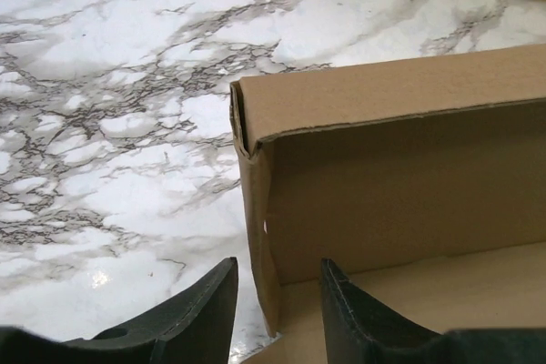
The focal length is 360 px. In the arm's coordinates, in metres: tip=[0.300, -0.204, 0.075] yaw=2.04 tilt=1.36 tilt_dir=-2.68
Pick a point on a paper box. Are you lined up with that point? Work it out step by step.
Paper box: pixel (409, 191)
Where the gripper would land if lowered vertically: (278, 267)
Offset right in the image ≈ 0.053 m
Offset up in the image ≈ 0.025 m
Image right, in the arm's axes = (cos(yaw), sin(yaw)) = (cos(2.04), sin(2.04)) = (-0.452, 0.892)
Image up, in the arm's axes = (-sin(yaw), cos(yaw)) = (-0.892, -0.452)
Move = offset right × image right + offset up × image up = 0.053 × (-0.452, 0.892) + 0.025 × (-0.892, -0.452) = (-0.046, 0.036) m
New position = tip + move = (0.300, -0.204) + (-0.046, 0.036) = (0.254, -0.168) m
Distance to move = √((-0.046)² + 0.036²) = 0.058 m
Lined up (within 0.02 m)? 0.058 ≥ 0.02, so no
